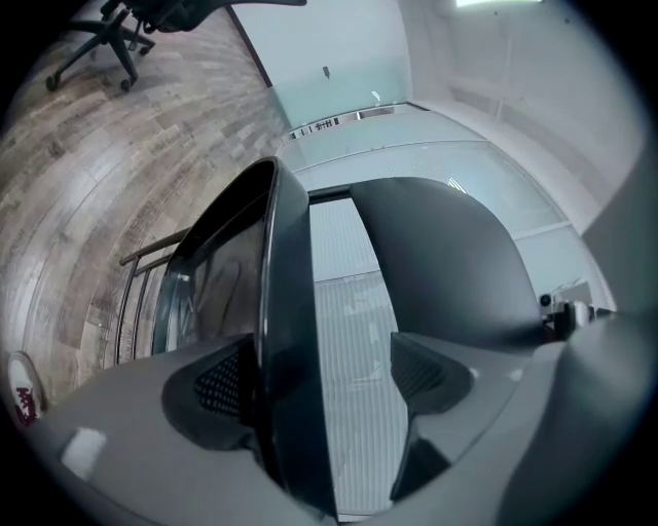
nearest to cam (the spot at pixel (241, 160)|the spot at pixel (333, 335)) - the spot at pixel (333, 335)
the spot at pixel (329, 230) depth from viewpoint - 80cm
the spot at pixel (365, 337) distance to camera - 51cm
